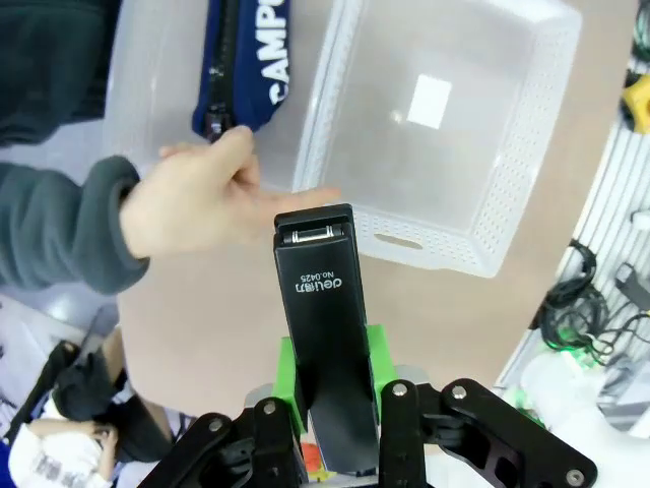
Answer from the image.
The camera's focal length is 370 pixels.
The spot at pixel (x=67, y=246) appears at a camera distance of 205 mm.
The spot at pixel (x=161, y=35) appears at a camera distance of 333 mm.
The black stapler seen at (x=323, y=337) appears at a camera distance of 131 mm.
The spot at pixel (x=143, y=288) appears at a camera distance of 443 mm.
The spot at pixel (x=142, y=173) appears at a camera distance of 389 mm.
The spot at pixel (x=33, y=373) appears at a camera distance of 1800 mm.
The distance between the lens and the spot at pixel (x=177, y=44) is 338 mm.
